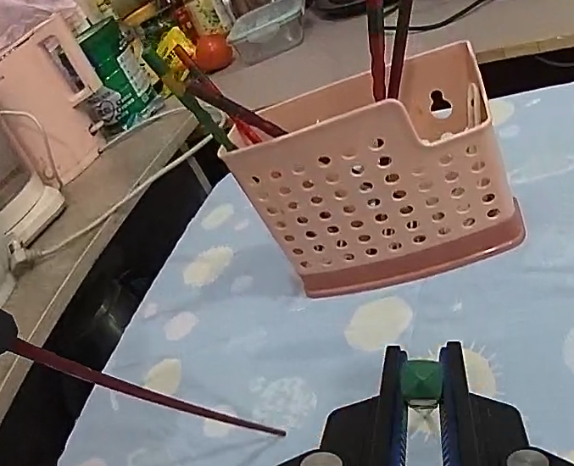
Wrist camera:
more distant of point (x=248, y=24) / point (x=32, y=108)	Point (x=248, y=24).
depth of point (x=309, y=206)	375 millimetres.
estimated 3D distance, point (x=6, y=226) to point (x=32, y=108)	191 millimetres.
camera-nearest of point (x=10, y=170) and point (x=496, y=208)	Point (x=496, y=208).
